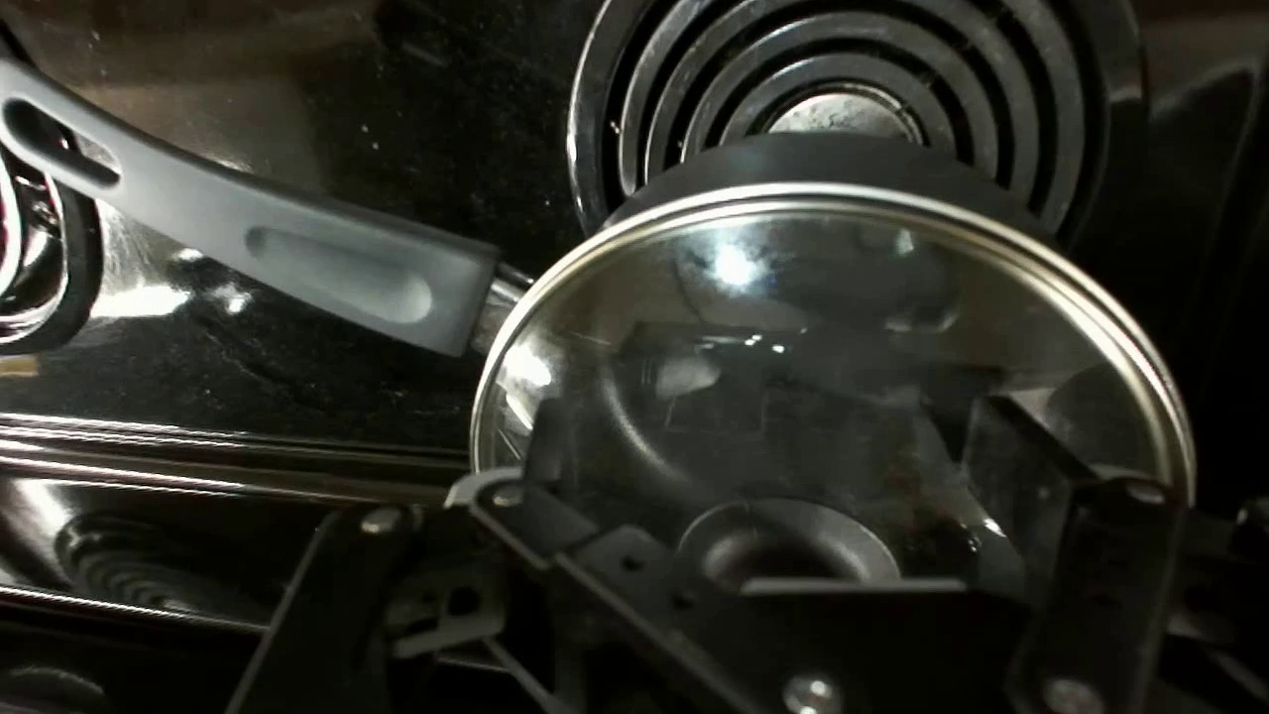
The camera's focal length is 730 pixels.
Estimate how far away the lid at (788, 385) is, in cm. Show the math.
Actual size: about 16.7 cm
Edges: (484, 380), (1175, 392)
Apparent size = sqrt((1175 - 484)^2 + (392 - 380)^2) = 691 px
Distance from the camera = focal length * actual size / apparent size = 730 * 16.7 / 691 = 17.6 cm
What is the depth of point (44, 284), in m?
0.37
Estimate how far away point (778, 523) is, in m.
0.17
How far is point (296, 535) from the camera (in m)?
0.41
